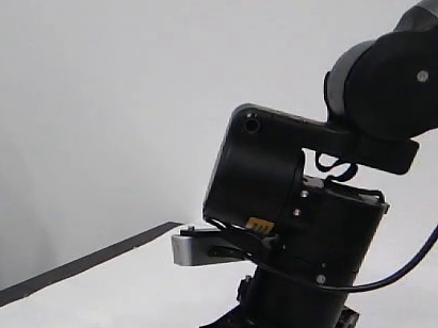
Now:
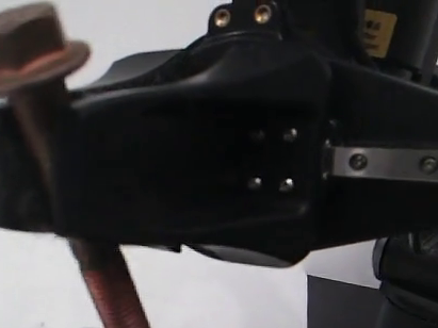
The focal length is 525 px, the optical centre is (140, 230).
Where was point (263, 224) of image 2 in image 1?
moved
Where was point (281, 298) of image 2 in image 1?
out of view
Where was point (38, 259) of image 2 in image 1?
hidden
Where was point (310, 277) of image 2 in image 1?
out of view
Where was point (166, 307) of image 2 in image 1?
out of view
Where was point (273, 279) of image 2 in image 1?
out of view
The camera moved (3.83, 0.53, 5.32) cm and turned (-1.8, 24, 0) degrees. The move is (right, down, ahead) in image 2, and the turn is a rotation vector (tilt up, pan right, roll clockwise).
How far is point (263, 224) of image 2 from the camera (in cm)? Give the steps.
In image 1: it moved, so can't triangulate
Estimated depth ≈ 11.8 cm
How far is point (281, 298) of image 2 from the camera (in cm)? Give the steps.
In image 1: out of view, so can't triangulate
Estimated depth ≈ 64.4 cm
